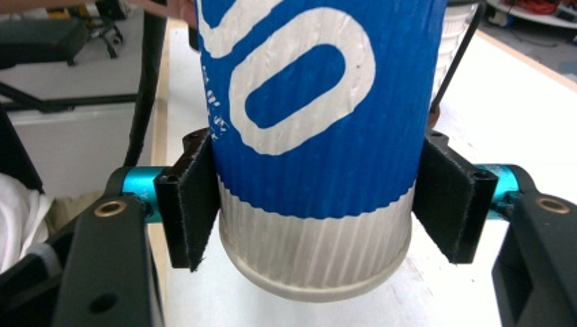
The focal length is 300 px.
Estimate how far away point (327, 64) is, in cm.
6.3
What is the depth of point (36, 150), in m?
1.179
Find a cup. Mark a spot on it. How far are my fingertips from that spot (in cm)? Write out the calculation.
Where the fingertips would meet: at (312, 180), depth: about 11.2 cm
Cup: at (319, 64), depth: about 6.3 cm
Ahead = object depth - fingertip depth = 6.3 - 11.2 = -4.9 cm
Right of the fingertips: about -0.2 cm
Down from the fingertips: about -2.8 cm
Straight-line distance = sqrt(ahead^2 + right^2 + down^2) = sqrt((-4.9)^2 + (-0.2)^2 + (-2.8)^2) = 5.6 cm
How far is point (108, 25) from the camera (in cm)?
185.0
